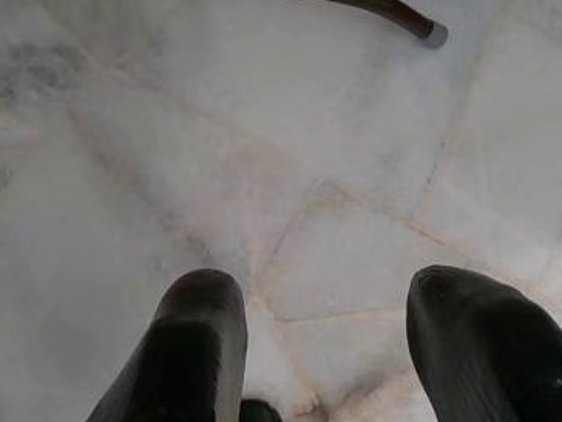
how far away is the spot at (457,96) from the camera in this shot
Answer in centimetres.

71.0 cm

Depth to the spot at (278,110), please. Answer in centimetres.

71.4 cm

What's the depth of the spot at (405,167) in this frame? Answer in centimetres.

69.4 cm

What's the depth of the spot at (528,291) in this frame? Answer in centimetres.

66.2 cm

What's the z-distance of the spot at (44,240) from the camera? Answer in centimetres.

69.3 cm

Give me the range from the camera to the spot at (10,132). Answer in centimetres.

72.3 cm

